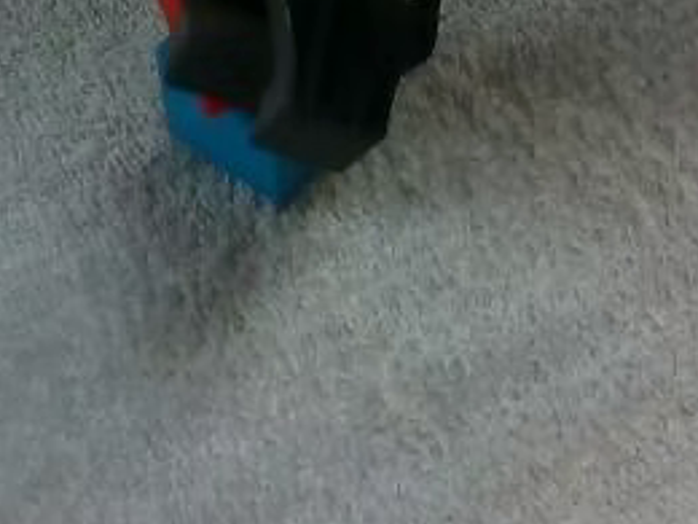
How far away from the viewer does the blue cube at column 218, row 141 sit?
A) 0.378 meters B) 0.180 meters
A
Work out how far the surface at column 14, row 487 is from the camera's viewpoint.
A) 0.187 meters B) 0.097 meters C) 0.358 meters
C
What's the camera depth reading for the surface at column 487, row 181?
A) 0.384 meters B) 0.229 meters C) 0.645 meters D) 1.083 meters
A
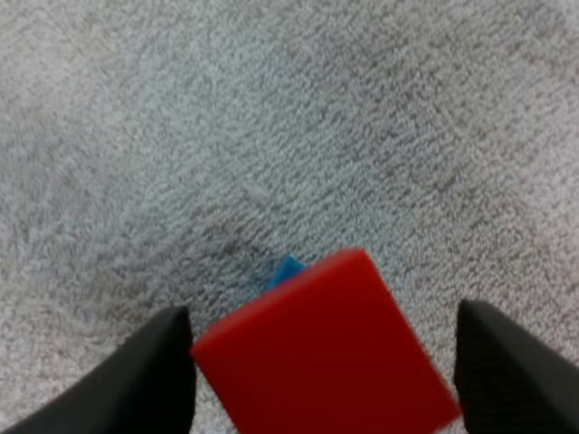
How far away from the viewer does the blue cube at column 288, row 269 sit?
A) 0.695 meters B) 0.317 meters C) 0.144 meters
C
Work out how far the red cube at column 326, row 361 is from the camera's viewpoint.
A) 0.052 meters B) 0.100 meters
B
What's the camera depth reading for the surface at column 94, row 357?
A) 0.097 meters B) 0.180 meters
B
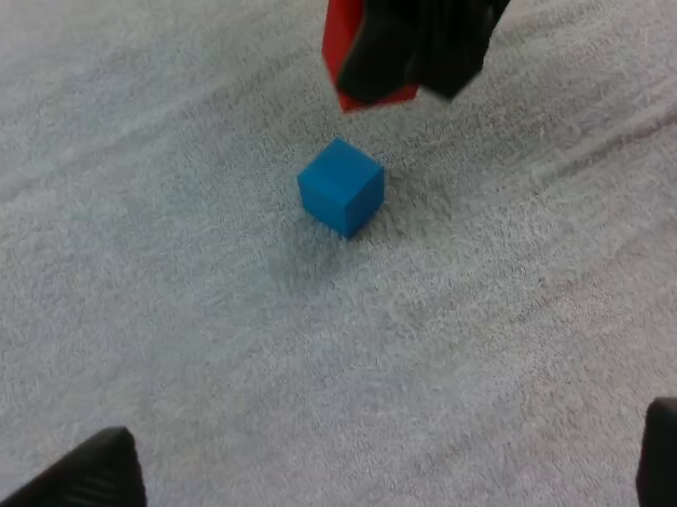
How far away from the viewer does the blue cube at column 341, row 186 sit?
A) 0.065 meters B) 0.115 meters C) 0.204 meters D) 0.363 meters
D
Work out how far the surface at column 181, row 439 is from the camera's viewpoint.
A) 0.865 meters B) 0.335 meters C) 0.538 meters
B
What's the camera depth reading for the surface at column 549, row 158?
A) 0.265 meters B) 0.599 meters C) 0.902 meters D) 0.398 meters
D
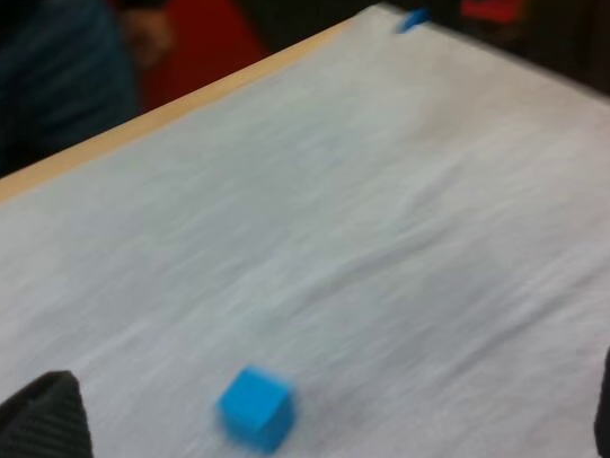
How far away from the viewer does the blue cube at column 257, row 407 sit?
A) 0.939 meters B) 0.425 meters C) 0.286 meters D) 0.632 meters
B
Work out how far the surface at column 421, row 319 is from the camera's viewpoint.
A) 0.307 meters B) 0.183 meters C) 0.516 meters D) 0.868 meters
C
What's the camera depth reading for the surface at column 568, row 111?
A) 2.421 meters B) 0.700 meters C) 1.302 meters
B
